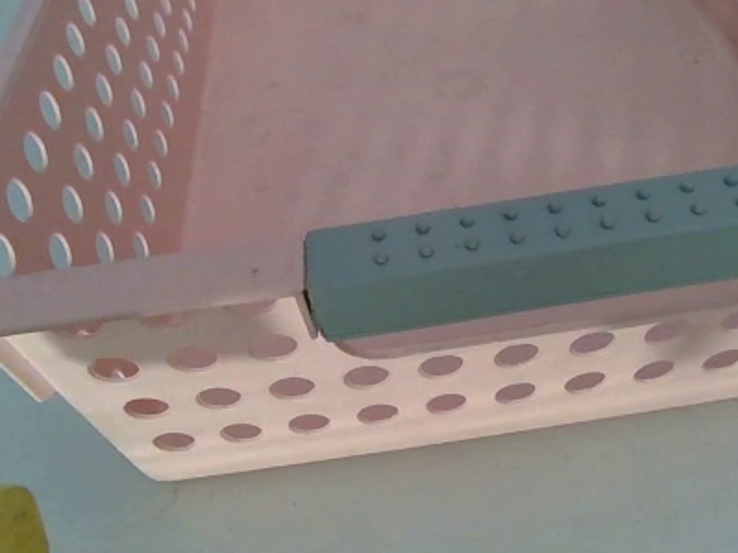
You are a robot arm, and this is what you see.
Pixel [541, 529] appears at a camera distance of 156 mm.
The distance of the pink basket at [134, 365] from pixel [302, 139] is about 136 mm.
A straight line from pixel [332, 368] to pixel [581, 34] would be 187 mm long.
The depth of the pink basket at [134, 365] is 126 mm.
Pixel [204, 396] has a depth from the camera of 135 mm.
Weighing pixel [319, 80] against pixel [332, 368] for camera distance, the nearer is pixel [332, 368].
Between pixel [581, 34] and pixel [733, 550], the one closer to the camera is pixel [733, 550].
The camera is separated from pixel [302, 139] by 246 mm.
